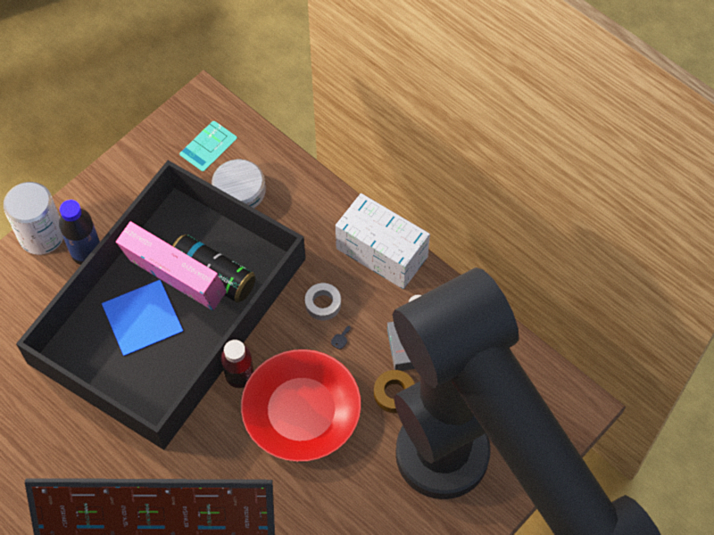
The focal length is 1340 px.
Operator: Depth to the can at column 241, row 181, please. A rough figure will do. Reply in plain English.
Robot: The range from the camera to the can at column 241, row 181 is 2.2 metres.
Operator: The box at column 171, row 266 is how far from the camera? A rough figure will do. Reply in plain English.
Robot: The picture puts the box at column 171, row 266 at a depth of 2.0 metres.
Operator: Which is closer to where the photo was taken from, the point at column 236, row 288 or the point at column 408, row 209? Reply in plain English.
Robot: Of the point at column 236, row 288 and the point at column 408, row 209, nearest the camera position is the point at column 236, row 288.
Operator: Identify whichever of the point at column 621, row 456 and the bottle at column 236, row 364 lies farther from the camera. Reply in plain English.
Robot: Given the point at column 621, row 456 and the bottle at column 236, row 364, the farther one from the lens is the point at column 621, row 456.
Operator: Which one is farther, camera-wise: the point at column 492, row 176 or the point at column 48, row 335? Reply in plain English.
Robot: Looking at the point at column 492, row 176 and the point at column 48, row 335, the one further back is the point at column 492, row 176.
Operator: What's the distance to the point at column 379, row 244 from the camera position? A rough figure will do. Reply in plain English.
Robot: Relative to the camera, the point at column 379, row 244 sits at a depth of 2.1 metres.
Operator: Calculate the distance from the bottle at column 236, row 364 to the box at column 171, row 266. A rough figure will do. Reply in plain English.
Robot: Measured in 3D, the distance from the bottle at column 236, row 364 to the box at column 171, row 266 is 0.2 metres.
